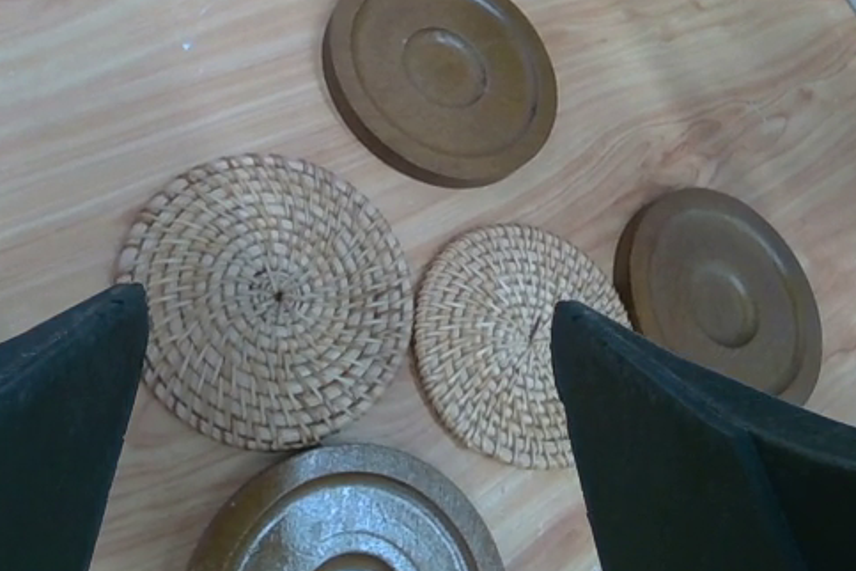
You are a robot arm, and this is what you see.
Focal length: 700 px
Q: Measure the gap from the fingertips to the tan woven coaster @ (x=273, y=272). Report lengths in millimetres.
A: approx. 107 millimetres
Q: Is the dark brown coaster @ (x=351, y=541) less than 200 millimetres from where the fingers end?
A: yes
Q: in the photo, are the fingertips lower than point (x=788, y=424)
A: no
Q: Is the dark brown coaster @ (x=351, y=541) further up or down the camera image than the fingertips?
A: down
